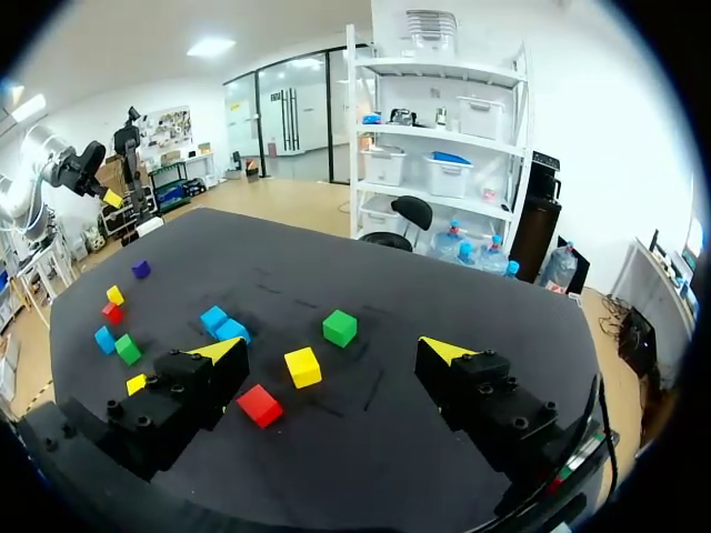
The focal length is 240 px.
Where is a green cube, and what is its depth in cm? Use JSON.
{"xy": [339, 328], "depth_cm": 26.5}
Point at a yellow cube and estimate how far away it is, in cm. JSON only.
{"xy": [302, 365], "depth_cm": 22.0}
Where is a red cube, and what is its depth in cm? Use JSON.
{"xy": [260, 404], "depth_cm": 18.0}
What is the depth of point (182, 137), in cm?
308.8
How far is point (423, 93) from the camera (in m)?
1.385
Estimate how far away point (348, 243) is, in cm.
49.4
